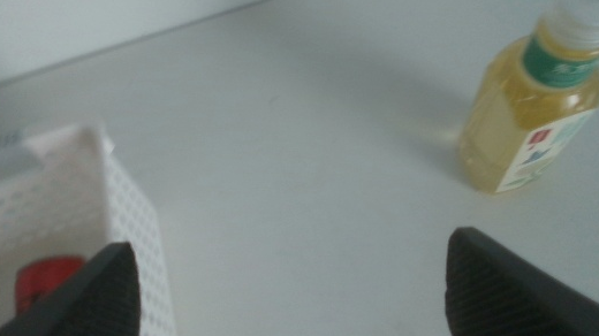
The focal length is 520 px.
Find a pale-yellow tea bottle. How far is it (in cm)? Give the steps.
Pixel: (535, 94)
Endpoints: (510, 45), (591, 114)
Span in the image = sqrt((591 - 510)**2 + (114 - 45)**2) = 106 px
True span ~ 6.3 cm
Distance = focal length * true span / span in the image = 520 * 6.3 / 106 = 30.9 cm
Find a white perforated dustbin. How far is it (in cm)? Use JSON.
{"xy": [130, 204], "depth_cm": 38.1}
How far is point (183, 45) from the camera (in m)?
0.563
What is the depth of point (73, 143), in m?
0.364
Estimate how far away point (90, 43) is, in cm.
55.2
